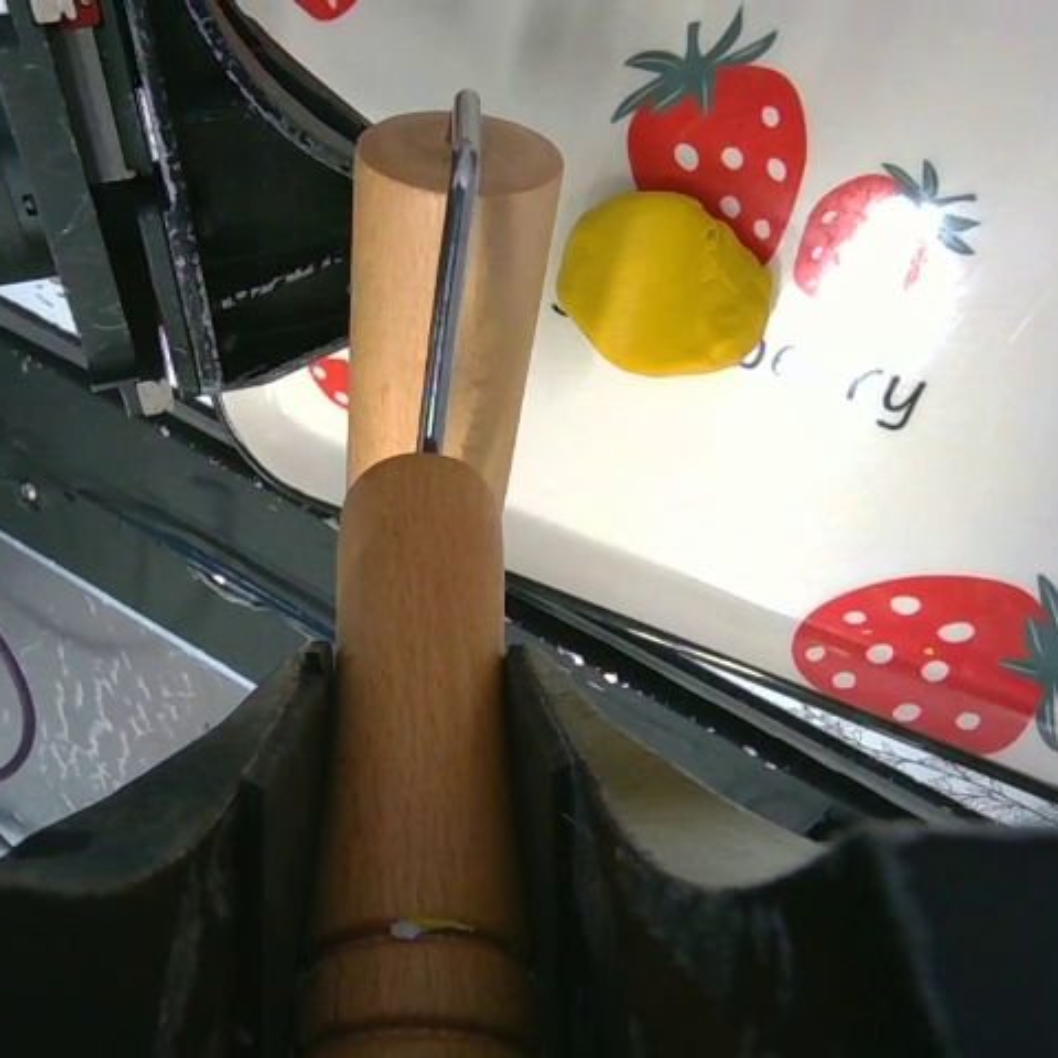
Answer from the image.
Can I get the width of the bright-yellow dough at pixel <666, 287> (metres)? My estimate is 0.059 metres.
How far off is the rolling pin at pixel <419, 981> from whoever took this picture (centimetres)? Maybe 10.3 centimetres.
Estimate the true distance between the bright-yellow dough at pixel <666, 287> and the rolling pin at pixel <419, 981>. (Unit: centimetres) About 20.6 centimetres.
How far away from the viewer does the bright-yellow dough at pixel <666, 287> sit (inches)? 10.2 inches or so.
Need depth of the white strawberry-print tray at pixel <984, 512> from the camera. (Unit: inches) The camera is 10.5 inches from the white strawberry-print tray at pixel <984, 512>.
